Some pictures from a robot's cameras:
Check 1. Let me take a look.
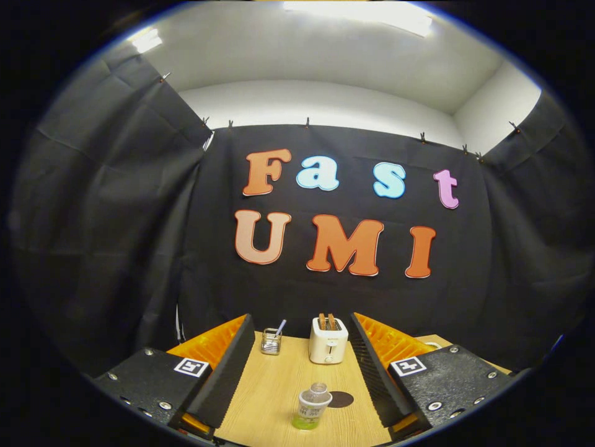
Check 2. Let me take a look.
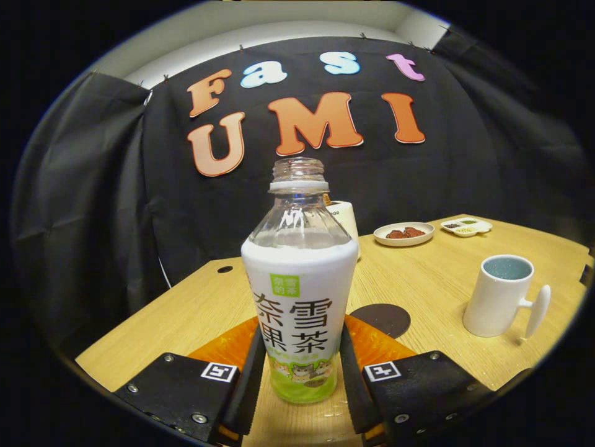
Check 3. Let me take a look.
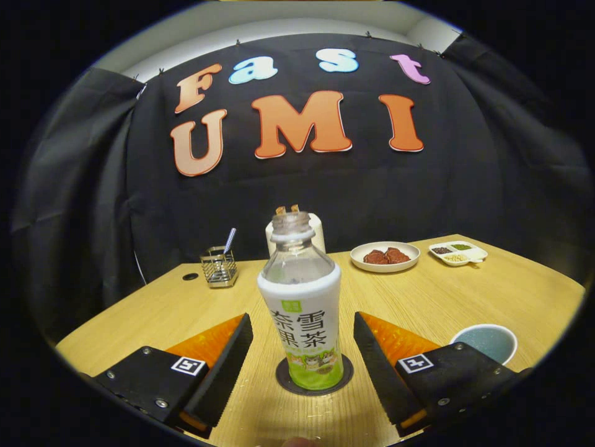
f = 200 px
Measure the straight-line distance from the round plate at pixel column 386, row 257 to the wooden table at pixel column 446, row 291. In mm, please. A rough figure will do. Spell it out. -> One hundred ninety-four millimetres.
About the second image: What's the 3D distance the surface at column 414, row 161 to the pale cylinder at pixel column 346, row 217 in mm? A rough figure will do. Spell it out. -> Five hundred thirty millimetres.
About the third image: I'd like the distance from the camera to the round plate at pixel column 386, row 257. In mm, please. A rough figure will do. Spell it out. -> Four hundred forty-eight millimetres.
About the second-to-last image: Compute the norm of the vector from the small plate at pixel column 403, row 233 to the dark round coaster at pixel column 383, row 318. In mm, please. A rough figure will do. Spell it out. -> Three hundred ninety-two millimetres.
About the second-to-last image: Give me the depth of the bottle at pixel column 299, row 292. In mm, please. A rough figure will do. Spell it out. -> Eighty-two millimetres.
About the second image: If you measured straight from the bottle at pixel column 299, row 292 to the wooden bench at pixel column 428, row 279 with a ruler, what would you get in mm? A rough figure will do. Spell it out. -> Three hundred eighteen millimetres.
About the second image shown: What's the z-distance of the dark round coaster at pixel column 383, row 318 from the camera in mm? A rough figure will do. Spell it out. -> Two hundred twenty-five millimetres.
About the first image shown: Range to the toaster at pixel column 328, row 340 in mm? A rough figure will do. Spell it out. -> Five hundred thirty-seven millimetres.
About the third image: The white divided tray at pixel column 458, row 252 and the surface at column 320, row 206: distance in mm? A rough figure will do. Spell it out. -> Four hundred fifty-six millimetres.
